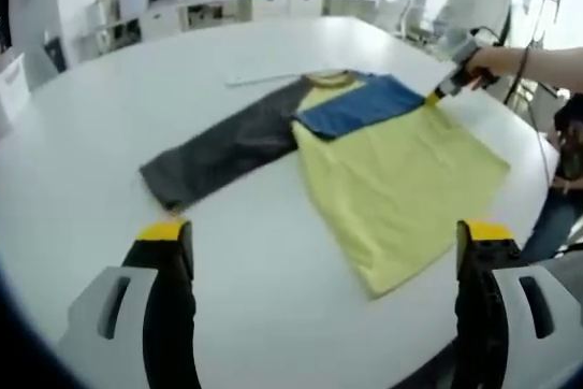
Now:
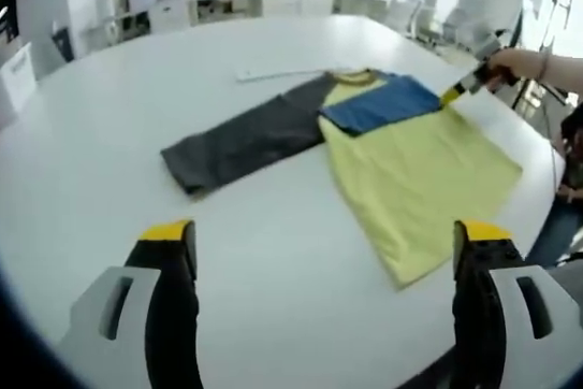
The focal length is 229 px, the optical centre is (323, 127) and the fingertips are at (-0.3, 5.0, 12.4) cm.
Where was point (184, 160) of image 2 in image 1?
[161, 175]
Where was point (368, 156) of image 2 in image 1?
[341, 161]
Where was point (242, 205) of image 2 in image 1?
[216, 218]
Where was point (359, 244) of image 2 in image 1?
[331, 254]
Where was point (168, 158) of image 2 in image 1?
[146, 174]
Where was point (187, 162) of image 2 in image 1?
[164, 177]
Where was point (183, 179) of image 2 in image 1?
[161, 195]
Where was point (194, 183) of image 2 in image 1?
[172, 198]
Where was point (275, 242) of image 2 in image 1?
[249, 252]
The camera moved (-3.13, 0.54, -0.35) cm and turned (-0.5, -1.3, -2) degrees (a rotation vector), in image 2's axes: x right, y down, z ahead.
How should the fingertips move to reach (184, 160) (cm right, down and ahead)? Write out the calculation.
Match in image 1: (161, 175)
Lens distortion: too large to triangulate
Depth by eye ≈ 27.3 cm
Right of the camera ≈ -19.4 cm
Down from the camera ≈ 4.6 cm
Offset = (right, down, depth) - fingertips = (-19.4, 4.6, 27.3) - (-0.3, 5.0, 12.4) = (-19.1, -0.4, 14.9) cm
Is that point where the fingertips would close? no
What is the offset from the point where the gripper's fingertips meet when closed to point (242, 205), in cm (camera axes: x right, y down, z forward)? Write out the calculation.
Match in image 1: (216, 218)
Lens distortion: too large to triangulate
Depth by eye ≈ 24.6 cm
Right of the camera ≈ -9.6 cm
Down from the camera ≈ 9.2 cm
Offset = (right, down, depth) - fingertips = (-9.6, 9.2, 24.6) - (-0.3, 5.0, 12.4) = (-9.3, 4.2, 12.2) cm
Is that point where the fingertips would close? no
